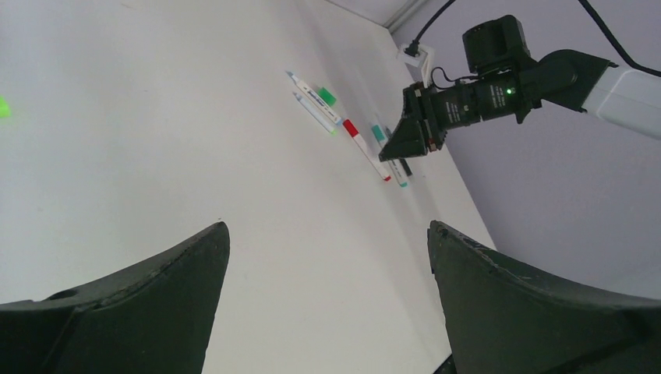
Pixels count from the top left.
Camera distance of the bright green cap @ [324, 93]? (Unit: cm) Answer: 53.5
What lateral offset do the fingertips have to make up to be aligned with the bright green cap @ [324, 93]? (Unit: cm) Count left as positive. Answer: +0.9
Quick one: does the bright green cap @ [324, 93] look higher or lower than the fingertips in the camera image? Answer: higher
